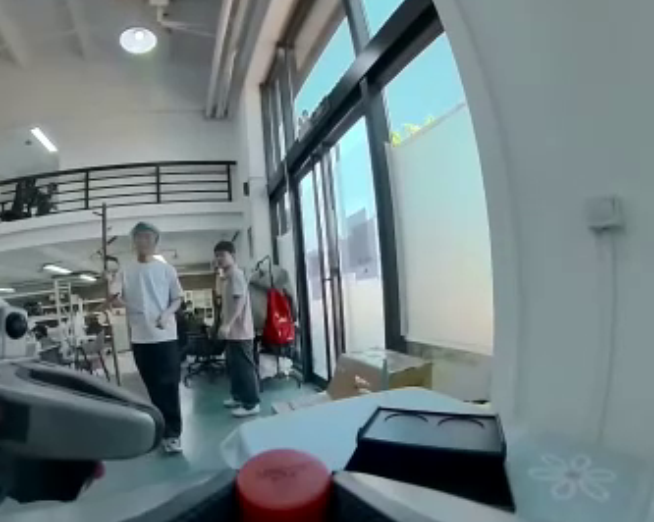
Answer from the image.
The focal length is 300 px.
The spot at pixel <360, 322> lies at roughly 7.8 ft from the camera.
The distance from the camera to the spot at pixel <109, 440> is 0.3 ft.
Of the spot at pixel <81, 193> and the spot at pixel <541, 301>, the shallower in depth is the spot at pixel <541, 301>.
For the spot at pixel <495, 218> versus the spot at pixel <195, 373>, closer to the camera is the spot at pixel <495, 218>.
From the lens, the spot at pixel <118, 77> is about 15.0 ft away.
